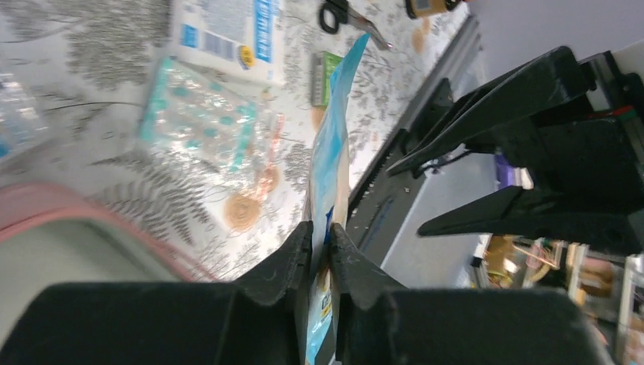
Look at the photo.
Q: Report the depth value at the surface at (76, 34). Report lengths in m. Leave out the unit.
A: 0.212
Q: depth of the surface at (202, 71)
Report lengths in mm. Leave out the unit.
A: 276
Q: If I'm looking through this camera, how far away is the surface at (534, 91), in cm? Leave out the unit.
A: 14.9
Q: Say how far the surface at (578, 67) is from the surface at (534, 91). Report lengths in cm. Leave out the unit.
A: 1.7
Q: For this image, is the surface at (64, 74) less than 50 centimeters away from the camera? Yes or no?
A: Yes
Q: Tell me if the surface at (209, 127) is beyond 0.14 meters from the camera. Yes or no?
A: Yes
